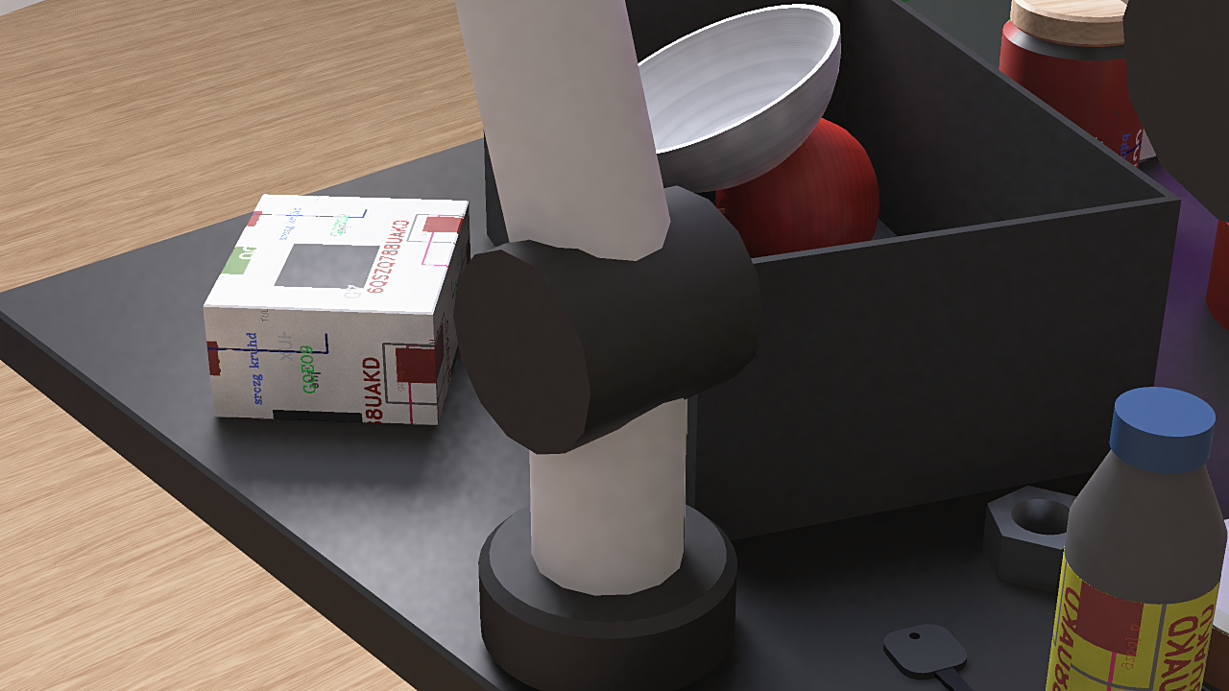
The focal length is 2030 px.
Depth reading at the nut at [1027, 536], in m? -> 0.762
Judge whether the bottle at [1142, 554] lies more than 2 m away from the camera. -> No.
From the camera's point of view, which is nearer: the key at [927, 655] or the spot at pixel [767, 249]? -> key at [927, 655]
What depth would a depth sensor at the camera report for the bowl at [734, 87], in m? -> 0.972
